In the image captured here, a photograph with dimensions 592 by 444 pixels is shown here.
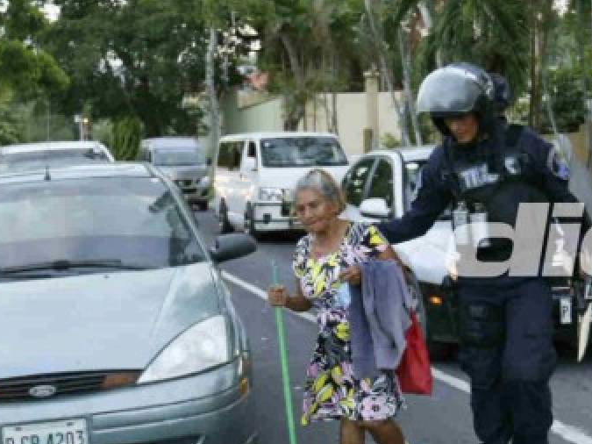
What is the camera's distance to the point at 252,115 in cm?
5078

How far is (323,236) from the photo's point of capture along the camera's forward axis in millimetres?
4761

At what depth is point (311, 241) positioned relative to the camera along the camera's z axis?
4864 mm

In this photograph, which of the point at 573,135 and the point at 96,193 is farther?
the point at 573,135

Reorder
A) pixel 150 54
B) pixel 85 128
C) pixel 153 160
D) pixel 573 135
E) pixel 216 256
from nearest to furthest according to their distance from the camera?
pixel 216 256, pixel 573 135, pixel 153 160, pixel 150 54, pixel 85 128

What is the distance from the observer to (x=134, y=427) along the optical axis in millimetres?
4546

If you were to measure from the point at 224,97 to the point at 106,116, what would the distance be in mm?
8227

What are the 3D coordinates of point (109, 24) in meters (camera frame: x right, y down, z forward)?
(-7.24, -7.67, 45.17)

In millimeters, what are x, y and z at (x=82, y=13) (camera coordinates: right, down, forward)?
(-8653, -8427, 47150)

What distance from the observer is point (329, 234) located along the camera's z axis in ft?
15.6

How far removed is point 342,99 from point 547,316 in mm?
37451

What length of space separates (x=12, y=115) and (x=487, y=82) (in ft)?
241

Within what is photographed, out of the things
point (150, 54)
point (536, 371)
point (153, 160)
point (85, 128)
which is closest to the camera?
point (536, 371)

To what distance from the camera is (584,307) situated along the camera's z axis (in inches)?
195

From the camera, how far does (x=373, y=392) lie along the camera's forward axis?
472cm

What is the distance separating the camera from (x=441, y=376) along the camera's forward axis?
300 inches

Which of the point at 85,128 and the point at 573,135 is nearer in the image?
the point at 573,135

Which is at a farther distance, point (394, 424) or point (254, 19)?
point (254, 19)

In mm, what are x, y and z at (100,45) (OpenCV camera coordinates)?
(-7611, -6880, 45319)

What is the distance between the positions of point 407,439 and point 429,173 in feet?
5.86

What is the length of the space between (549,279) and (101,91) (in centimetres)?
4301

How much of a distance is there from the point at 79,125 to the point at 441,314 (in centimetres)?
6684

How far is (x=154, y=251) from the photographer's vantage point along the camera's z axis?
5770mm
